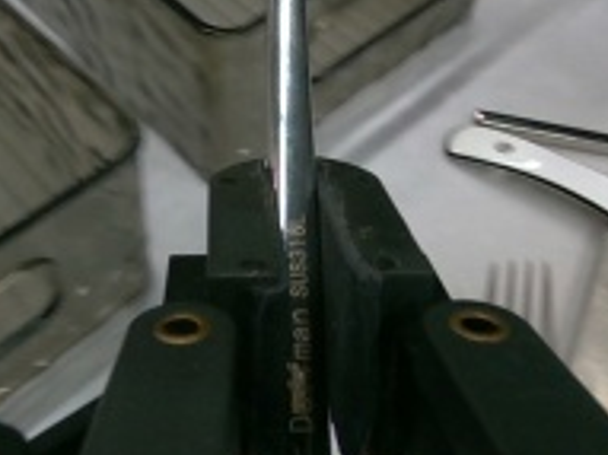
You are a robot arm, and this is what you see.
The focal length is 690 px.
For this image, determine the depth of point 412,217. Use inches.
Point 412,217 has a depth from the camera of 9.8 in.
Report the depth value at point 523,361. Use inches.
In camera coordinates, point 523,361 has a depth of 2.7 in.
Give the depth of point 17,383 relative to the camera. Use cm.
The camera sees point 17,383 at a depth of 19.5 cm.
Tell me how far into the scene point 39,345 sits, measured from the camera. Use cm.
The camera sees point 39,345 at a depth of 18.9 cm.
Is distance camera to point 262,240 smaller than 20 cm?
yes
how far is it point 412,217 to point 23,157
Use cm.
Point 412,217 and point 23,157 are 14.1 cm apart.
